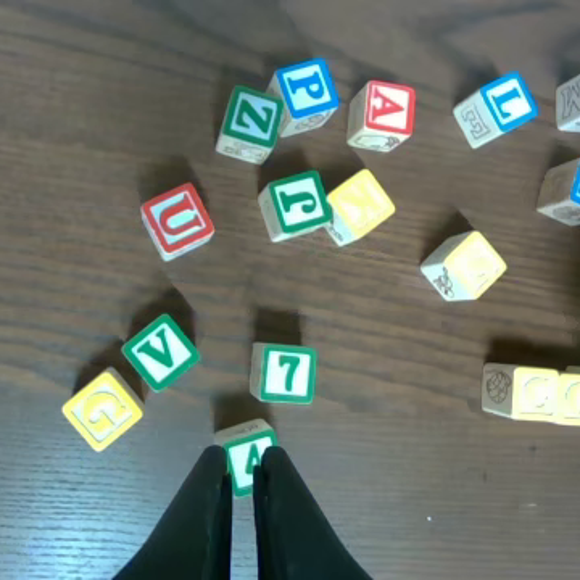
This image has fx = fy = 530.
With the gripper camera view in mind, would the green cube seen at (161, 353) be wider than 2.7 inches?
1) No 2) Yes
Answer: 1
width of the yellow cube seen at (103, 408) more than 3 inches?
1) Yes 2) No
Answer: 2
